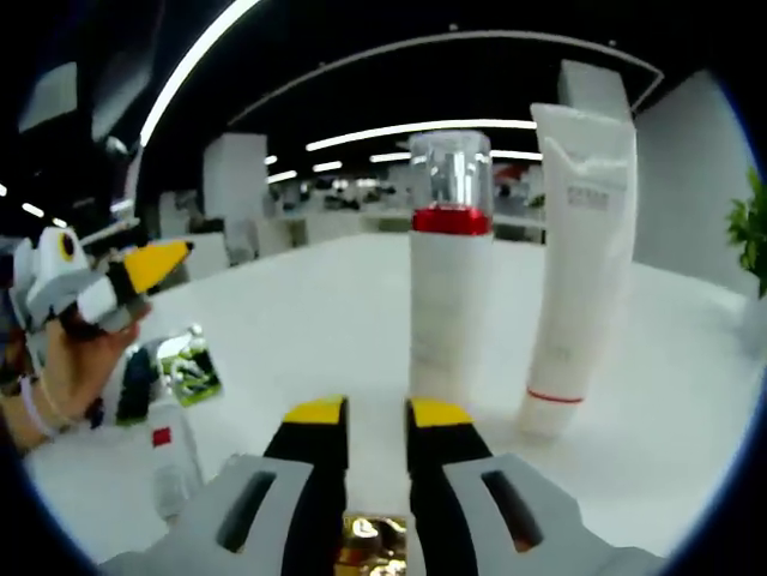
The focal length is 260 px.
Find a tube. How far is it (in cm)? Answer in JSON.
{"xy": [451, 233], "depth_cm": 10.7}
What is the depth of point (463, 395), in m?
0.130
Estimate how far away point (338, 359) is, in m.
0.225
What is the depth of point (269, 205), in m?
3.787
